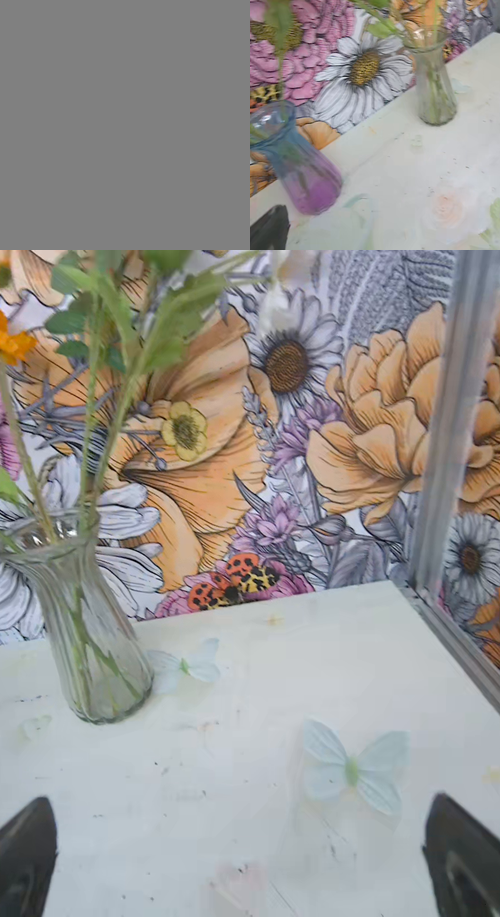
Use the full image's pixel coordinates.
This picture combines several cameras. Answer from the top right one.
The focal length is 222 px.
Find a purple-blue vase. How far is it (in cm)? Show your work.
Pixel: (307, 175)
Opposite edges: (259, 111), (326, 209)
Size in the image = √((326 − 259)² + (209 − 111)²) = 119 px
True size ≈ 22.6 cm
Distance from the camera = focal length × true size ÷ size in the image = 222 × 22.6 ÷ 119 = 42.2 cm
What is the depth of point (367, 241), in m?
0.40
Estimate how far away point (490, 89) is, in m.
0.61
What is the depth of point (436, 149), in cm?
51.4
